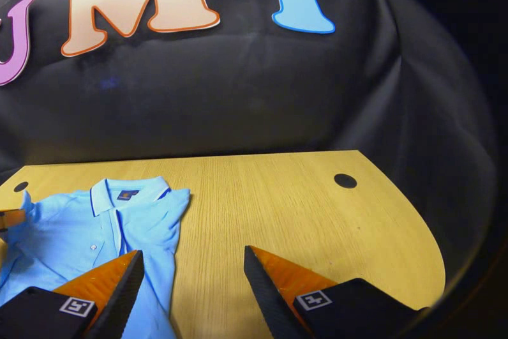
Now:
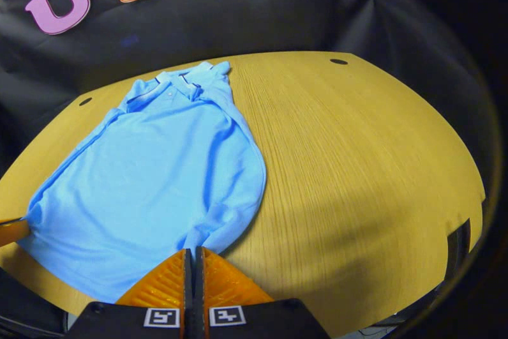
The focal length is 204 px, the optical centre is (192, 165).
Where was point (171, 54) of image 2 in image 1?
[125, 142]
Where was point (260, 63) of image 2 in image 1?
[238, 183]
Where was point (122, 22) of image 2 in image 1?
[61, 87]
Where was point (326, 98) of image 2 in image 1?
hidden
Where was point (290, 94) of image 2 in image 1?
hidden
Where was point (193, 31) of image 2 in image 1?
[154, 113]
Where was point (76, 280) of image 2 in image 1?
out of view
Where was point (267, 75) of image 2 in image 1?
[242, 224]
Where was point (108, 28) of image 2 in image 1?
[49, 91]
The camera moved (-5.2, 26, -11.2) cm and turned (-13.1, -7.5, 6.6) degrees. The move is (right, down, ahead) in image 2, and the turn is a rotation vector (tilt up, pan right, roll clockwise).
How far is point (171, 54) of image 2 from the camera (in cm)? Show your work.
In image 1: (125, 142)
Lens distortion: too large to triangulate
Depth by eye: about 58.5 cm
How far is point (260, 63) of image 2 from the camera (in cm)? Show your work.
In image 1: (238, 183)
Lens distortion: too large to triangulate
Depth by eye: about 47.7 cm
